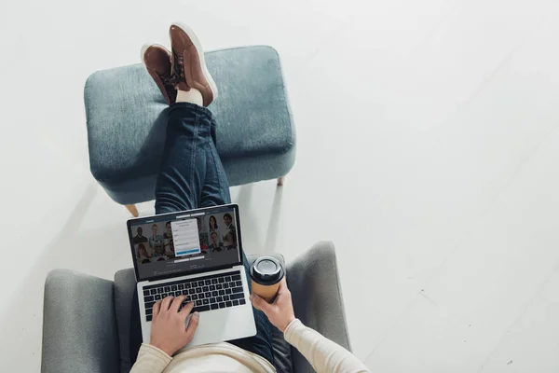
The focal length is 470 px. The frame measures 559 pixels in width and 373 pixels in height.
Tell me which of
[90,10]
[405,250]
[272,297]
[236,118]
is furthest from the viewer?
[90,10]

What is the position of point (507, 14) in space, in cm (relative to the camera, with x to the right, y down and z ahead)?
(94, -71, 193)

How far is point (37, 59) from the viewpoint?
185cm

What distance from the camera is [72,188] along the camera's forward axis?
5.48ft

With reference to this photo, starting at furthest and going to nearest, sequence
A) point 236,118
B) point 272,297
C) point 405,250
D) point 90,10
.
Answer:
point 90,10 > point 405,250 > point 236,118 > point 272,297

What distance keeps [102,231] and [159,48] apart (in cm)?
67

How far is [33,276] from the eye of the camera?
1561mm

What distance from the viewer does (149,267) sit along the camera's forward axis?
1098 mm

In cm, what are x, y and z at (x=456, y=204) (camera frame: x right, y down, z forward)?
(63, 6, 166)

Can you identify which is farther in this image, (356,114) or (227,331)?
(356,114)

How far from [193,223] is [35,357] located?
0.82 m

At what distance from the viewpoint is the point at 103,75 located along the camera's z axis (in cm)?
143

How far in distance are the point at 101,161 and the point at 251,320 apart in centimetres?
62

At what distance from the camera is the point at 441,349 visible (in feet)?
4.87

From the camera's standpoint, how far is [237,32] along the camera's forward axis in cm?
192

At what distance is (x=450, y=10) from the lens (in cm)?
194

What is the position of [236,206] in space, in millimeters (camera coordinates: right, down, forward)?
(-99, 46, 1067)

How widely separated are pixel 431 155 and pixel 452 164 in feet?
0.26

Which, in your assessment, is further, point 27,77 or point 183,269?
point 27,77

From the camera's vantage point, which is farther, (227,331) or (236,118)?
(236,118)

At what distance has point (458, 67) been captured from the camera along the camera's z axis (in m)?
1.86

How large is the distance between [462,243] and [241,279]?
0.87 metres

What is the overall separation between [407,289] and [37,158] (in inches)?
54.9
